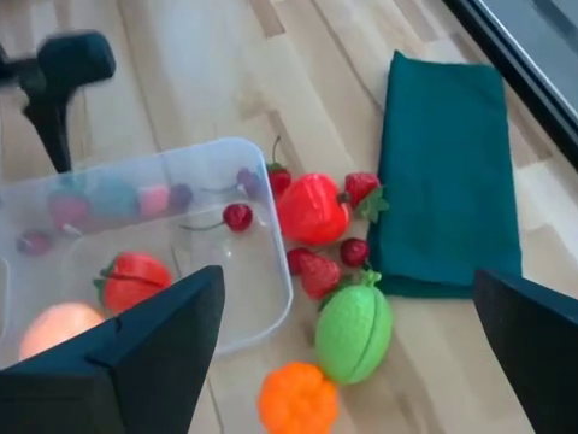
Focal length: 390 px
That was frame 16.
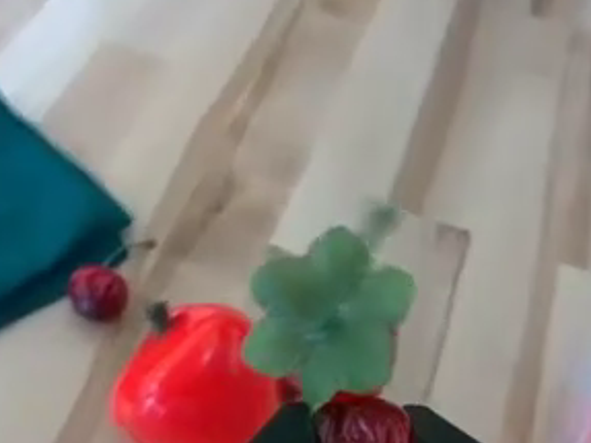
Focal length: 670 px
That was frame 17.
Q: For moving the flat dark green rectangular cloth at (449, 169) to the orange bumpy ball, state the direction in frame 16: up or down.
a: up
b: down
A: b
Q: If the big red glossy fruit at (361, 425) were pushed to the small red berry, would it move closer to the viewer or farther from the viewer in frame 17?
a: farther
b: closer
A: a
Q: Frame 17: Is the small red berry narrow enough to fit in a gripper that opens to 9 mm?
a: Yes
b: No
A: b
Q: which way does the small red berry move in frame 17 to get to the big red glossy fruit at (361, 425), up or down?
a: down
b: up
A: a
